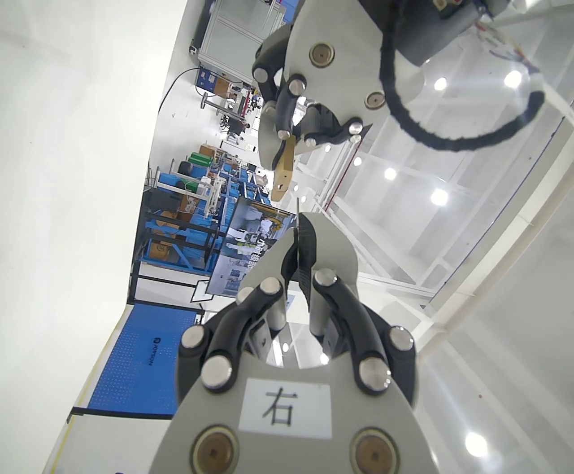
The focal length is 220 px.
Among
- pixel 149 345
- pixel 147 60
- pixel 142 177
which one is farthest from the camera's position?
pixel 149 345

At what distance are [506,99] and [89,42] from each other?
4.196 meters

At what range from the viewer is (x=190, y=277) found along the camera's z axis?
3.391 m

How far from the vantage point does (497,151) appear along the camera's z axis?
2.747 meters

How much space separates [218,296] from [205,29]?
397.0 centimetres

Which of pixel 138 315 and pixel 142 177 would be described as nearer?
pixel 142 177

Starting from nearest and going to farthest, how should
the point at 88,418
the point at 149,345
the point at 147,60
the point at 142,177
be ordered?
the point at 147,60
the point at 142,177
the point at 88,418
the point at 149,345

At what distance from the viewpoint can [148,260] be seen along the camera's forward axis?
116.72 inches

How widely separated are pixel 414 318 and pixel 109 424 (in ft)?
13.441

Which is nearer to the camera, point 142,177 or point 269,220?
point 142,177

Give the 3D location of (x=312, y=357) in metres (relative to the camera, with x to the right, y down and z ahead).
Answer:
(0.417, 2.955, 4.652)

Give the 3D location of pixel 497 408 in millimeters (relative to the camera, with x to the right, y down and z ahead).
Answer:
(2208, 2011, 2062)

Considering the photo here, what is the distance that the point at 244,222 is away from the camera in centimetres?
235.1

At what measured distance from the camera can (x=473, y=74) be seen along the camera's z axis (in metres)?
3.053

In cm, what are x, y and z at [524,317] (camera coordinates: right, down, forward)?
(242.0, 97.7, 207.4)

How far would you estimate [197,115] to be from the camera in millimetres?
4074

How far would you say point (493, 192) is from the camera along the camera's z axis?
2697mm

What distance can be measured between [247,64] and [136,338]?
4.348 meters

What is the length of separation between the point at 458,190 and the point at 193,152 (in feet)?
17.652

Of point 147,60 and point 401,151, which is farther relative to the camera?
point 401,151

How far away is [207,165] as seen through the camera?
5047 mm

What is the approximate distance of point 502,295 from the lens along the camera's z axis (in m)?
2.328

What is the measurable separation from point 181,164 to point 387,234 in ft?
13.944
